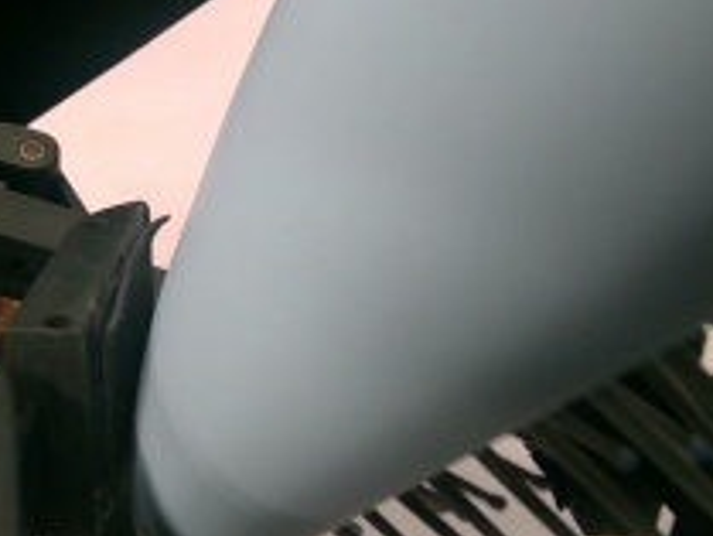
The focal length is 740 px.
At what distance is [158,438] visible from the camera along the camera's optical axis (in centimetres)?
7.7

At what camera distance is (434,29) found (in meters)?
0.043

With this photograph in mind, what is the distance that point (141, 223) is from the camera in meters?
0.101

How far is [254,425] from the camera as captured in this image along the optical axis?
0.067 meters

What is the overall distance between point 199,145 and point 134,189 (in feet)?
0.126

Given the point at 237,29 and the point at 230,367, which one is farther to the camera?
the point at 237,29

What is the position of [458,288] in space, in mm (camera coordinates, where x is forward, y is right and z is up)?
(51, 7, -1)

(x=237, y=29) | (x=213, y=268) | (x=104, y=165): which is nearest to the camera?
(x=213, y=268)

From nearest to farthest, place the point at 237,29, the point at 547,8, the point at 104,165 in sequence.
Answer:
1. the point at 547,8
2. the point at 104,165
3. the point at 237,29

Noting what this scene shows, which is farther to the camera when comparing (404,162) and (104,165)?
(104,165)

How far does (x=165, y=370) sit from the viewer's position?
7.3cm

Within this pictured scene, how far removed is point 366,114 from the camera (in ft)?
0.156

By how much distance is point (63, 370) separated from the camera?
73 millimetres

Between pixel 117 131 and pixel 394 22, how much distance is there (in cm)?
38.2

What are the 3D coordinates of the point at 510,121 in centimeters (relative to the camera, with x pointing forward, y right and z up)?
(4.4, 0.9, 0.8)

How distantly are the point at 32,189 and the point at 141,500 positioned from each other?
71mm

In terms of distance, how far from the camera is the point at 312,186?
2.06 inches

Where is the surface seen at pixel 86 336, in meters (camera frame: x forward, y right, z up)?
(0.074, -0.028, -0.007)

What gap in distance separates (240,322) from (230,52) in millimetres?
384

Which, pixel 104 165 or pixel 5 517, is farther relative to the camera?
pixel 104 165

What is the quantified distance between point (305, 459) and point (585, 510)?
3.3 cm

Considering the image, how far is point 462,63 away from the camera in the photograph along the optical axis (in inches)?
1.70

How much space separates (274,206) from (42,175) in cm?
9.0
